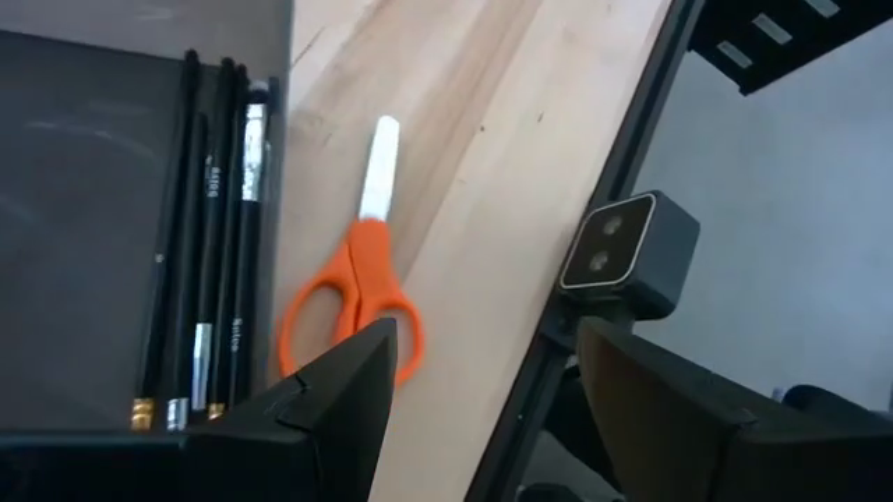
<question>Determine the left-right offset of the orange scissors near (352,299) from the fingertips.</question>
<answer>Left 4.9cm.</answer>
<question>How far must you still advance to be level with the orange scissors near (352,299)?</question>
<answer>6.7cm.</answer>
